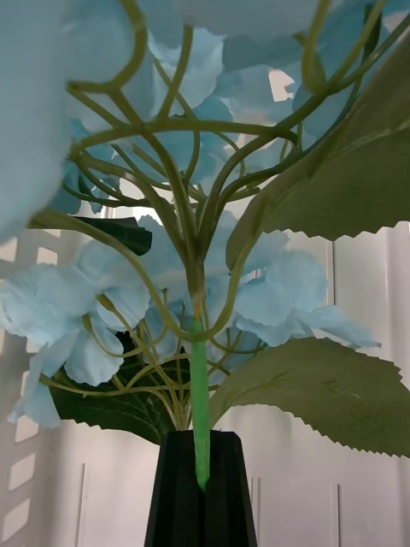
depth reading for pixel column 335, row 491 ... 7.8 inches
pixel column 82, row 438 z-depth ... 8.5 inches
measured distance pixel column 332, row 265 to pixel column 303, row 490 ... 5.5 inches
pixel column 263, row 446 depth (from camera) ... 8.1 inches
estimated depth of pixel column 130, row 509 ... 8.1 inches
